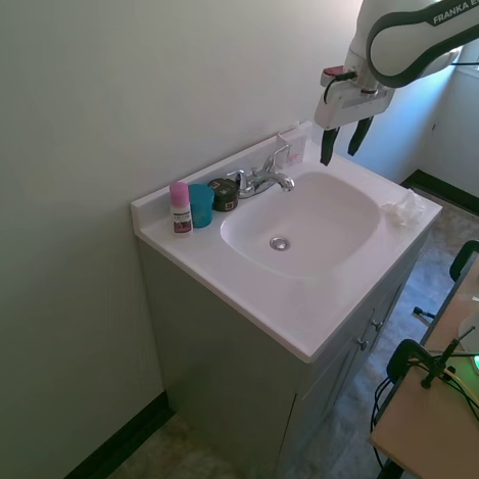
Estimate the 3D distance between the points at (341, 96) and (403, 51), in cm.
16.1
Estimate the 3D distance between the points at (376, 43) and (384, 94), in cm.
23.2
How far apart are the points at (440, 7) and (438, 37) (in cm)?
3.4
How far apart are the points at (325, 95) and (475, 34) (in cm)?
25.7
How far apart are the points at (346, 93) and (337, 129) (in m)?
0.079
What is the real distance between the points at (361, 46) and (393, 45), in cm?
13.7
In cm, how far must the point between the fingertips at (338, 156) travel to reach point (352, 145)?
4.4
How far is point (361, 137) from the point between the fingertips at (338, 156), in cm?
6.2
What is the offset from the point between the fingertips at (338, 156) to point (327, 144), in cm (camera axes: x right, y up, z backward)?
-2.9, 1.0, 6.4
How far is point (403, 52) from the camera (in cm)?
55.9
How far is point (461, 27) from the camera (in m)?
0.519
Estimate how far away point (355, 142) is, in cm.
86.9
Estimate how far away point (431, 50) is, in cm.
54.6
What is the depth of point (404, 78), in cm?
58.2
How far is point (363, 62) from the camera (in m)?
0.691
